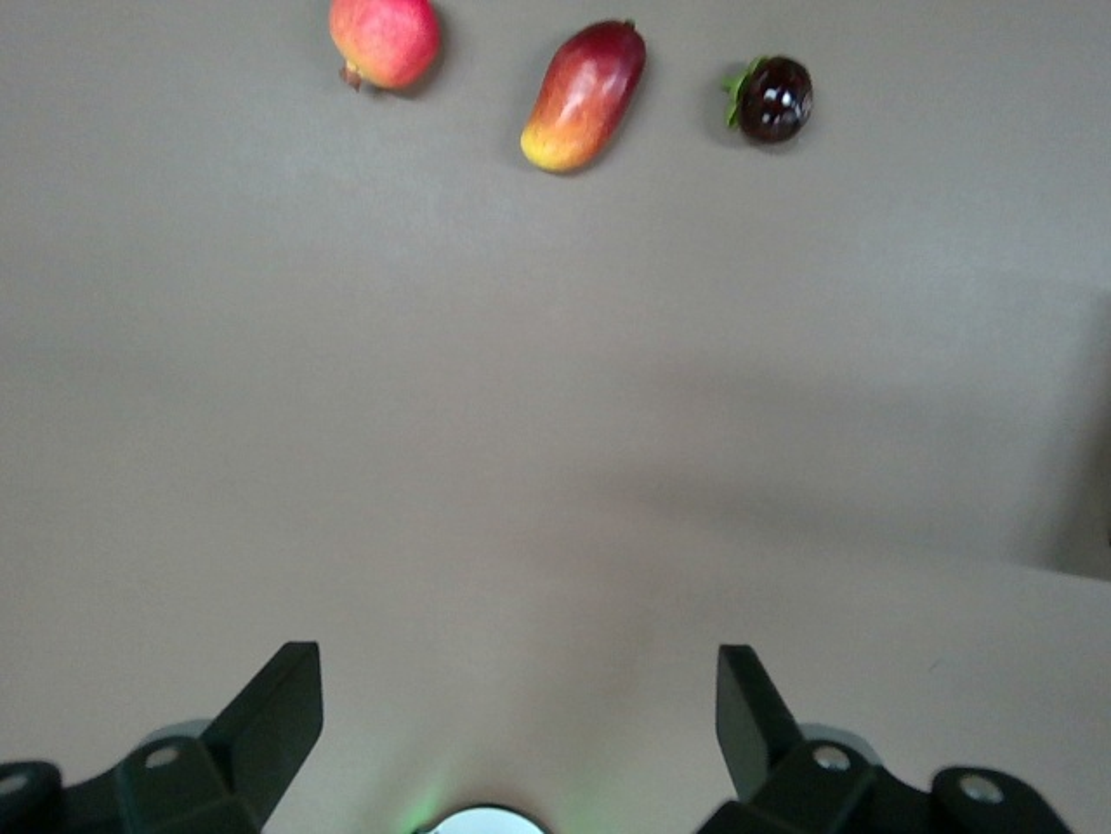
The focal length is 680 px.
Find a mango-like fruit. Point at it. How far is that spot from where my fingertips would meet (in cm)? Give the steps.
Where the fingertips would meet: pixel (518, 679), depth ≈ 16.4 cm
Mango-like fruit: pixel (592, 77), depth ≈ 49.6 cm
Ahead = object depth - fingertip depth = 49.6 - 16.4 = 33.2 cm
Right of the fingertips ≈ 3.4 cm
Down from the fingertips ≈ -31.9 cm
Total distance = √(ahead² + right² + down²) = √(33.2² + 3.4² + (-31.9)²) = 46.2 cm
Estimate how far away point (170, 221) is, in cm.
59.4
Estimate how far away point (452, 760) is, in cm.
70.0
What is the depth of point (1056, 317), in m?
0.566
